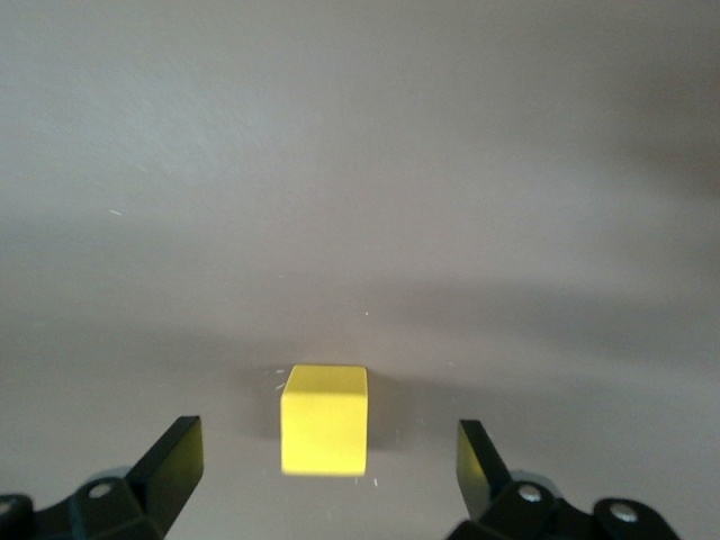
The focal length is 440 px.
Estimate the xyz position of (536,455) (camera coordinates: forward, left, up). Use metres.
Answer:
(0.302, -0.121, -0.128)

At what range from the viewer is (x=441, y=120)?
10.65 inches

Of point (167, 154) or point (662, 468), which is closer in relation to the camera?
point (167, 154)

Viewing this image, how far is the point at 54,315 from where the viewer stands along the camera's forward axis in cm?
29.3

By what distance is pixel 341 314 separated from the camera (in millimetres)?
290

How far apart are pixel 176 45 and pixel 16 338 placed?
0.22 m

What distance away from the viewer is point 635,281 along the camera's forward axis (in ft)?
0.93

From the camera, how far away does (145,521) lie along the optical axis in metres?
0.09

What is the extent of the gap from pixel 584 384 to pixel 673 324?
0.07m

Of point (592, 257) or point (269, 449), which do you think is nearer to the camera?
point (592, 257)

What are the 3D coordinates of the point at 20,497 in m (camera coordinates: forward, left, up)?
(0.118, 0.093, -0.062)

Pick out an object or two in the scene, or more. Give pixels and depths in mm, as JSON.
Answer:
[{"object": "yellow block", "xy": [324, 420], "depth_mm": 247}]

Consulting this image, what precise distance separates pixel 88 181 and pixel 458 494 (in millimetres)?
329

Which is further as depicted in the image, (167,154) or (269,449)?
(269,449)

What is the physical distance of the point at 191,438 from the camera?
0.14m

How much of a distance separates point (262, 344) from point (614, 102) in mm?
273

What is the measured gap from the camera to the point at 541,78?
26.6 cm

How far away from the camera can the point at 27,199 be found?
281 mm
